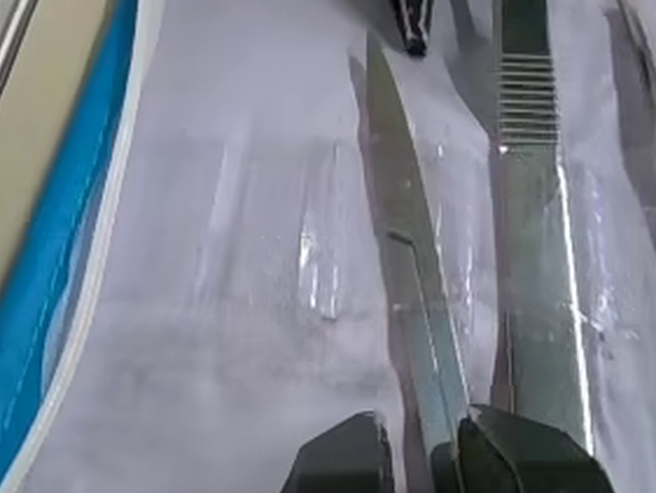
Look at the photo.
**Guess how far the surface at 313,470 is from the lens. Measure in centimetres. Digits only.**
8.2

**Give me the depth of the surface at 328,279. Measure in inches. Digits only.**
4.6

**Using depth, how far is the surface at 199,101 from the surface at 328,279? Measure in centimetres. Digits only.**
4.7

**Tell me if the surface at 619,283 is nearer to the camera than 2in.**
no

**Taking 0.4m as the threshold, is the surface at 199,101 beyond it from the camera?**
no

